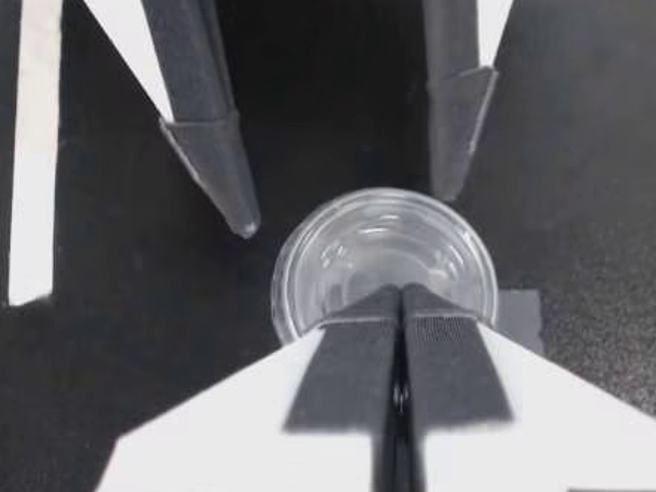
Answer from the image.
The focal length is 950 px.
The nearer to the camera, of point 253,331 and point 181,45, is point 181,45.
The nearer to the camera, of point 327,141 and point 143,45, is point 143,45.
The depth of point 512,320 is 21.2 cm.
